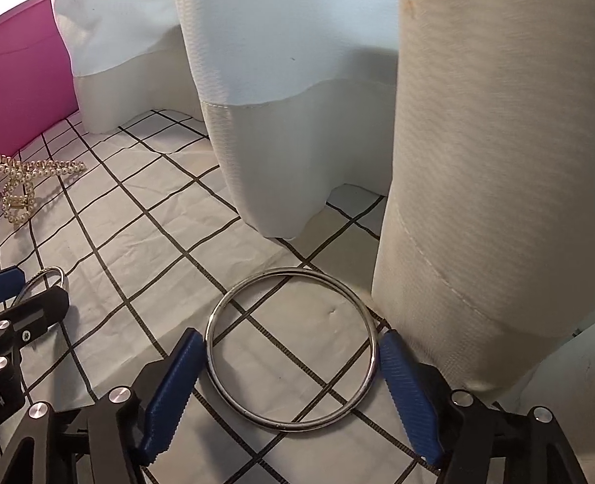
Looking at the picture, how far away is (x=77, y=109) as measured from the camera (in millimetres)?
309

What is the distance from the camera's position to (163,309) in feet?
0.421

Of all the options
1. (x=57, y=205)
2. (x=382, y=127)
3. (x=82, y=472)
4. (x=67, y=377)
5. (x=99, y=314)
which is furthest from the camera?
(x=57, y=205)

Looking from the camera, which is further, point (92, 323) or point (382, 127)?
point (382, 127)

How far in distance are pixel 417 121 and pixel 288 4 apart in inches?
2.75

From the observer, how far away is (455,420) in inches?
2.47

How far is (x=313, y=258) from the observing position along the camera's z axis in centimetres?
15.0

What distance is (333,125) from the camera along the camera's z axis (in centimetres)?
15.7

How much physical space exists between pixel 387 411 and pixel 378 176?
130mm

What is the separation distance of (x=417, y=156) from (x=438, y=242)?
0.024 meters

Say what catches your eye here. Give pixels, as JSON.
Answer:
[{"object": "larger plain silver ring bangle", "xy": [240, 294]}]

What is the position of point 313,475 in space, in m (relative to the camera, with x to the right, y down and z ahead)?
(0.006, 0.084, 0.086)

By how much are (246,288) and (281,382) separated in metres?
0.047

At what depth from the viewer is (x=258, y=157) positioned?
12.6 cm

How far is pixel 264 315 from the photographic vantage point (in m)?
0.130

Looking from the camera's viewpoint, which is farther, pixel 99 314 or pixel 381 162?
pixel 381 162

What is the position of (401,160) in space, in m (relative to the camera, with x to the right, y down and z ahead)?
(0.030, -0.024, 0.082)

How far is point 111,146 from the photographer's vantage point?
0.750ft
